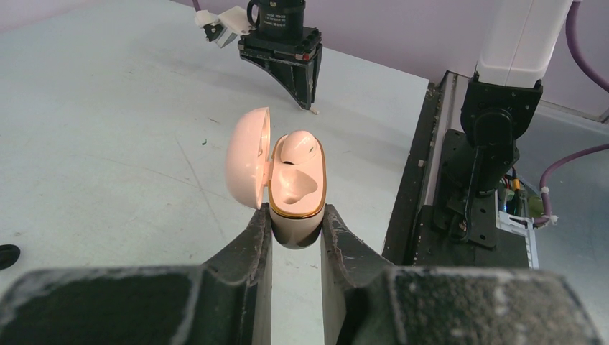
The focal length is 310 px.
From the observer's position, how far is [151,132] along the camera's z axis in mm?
400

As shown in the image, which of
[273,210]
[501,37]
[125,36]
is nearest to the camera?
[273,210]

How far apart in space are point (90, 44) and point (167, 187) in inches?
14.86

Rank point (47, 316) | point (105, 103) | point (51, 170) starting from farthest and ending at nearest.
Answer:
point (105, 103)
point (51, 170)
point (47, 316)

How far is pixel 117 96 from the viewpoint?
442 mm

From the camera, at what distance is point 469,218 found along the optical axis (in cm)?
34.2

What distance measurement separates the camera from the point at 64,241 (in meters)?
0.29

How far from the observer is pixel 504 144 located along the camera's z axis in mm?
310

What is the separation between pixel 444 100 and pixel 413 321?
0.58m

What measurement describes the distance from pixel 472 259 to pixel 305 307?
0.18 m

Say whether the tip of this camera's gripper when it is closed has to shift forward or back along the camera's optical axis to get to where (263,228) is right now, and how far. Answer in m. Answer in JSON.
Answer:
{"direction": "back", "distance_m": 0.039}

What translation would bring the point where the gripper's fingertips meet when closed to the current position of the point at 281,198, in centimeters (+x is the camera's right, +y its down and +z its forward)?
(-0.7, -0.8, -3.4)

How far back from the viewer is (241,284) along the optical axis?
0.06m

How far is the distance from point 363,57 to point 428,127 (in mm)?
251

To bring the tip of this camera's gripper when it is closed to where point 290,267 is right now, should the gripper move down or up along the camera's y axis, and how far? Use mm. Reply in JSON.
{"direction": "down", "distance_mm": 73}

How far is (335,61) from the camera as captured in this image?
595 millimetres

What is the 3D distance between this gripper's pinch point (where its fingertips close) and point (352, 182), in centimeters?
24.2

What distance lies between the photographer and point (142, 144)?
38.4cm

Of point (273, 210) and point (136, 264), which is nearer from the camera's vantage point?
point (273, 210)

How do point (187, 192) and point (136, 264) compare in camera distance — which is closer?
point (136, 264)

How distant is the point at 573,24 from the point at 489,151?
0.420 feet

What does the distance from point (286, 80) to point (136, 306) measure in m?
0.42

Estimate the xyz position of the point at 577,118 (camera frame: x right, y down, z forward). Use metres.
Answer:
(0.491, -0.098, 0.554)

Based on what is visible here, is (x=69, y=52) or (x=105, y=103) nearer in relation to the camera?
(x=105, y=103)

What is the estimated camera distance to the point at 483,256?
32.6cm

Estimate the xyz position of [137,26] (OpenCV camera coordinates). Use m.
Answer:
(-0.330, -0.286, 0.597)

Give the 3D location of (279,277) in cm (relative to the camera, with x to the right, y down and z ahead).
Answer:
(-2.5, 9.8, 28.9)
